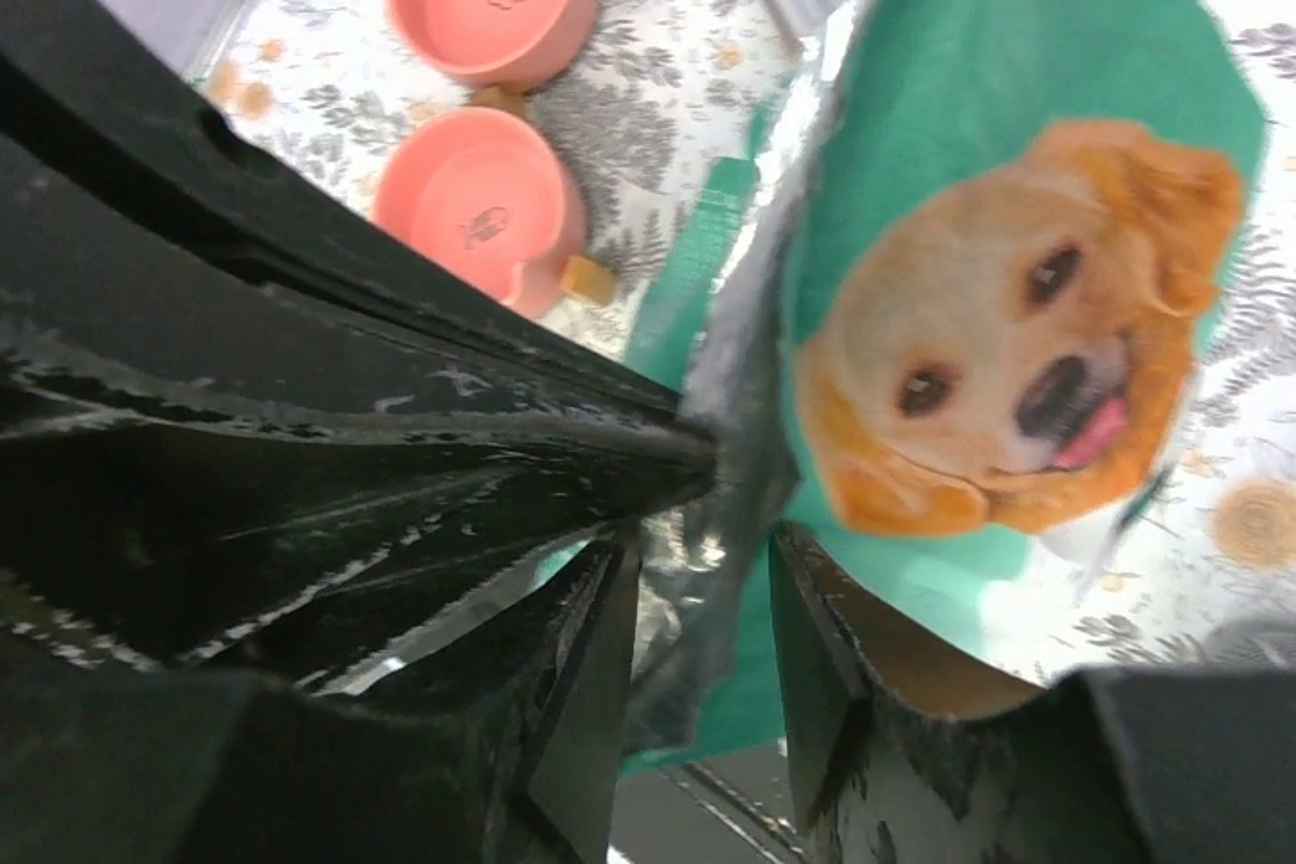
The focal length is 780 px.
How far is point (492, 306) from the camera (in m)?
0.105
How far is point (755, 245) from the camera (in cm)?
11.7
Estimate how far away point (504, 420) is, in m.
0.095
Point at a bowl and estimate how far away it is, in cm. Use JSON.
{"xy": [504, 44], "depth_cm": 48.4}
